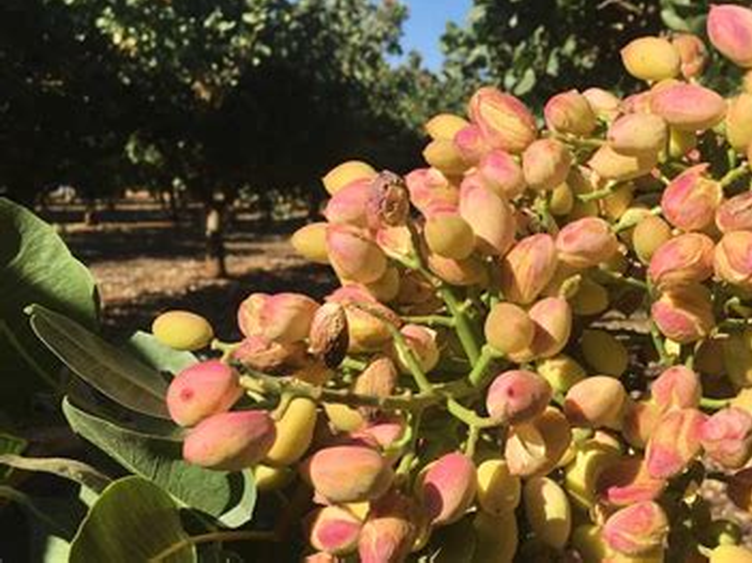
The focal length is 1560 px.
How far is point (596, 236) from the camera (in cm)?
44.1
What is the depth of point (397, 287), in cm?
44.9
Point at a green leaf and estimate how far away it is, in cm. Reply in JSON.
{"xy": [170, 467], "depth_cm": 41.5}
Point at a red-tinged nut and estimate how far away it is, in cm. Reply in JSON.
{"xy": [230, 439], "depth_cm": 38.8}
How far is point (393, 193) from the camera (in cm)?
43.6
